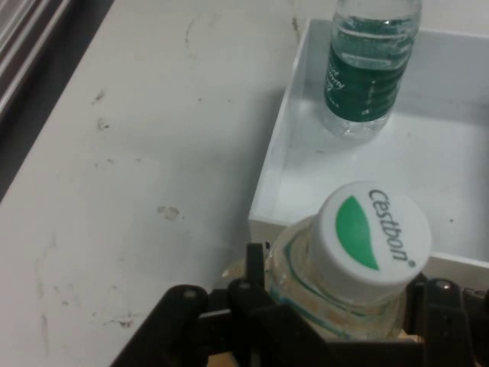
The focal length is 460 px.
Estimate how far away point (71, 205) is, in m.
0.41
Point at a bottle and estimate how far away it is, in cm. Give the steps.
Position in the image: (374, 30)
Opposite edges: (329, 62), (403, 71)
Span in pixels = sqrt((403 - 329)^2 + (71 - 62)^2) = 75 px
Actual span: about 5.5 cm
Distance from the camera = focal length * actual span / span in pixels = 460 * 5.5 / 75 = 33.7 cm
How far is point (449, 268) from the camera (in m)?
0.29
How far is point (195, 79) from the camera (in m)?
0.47
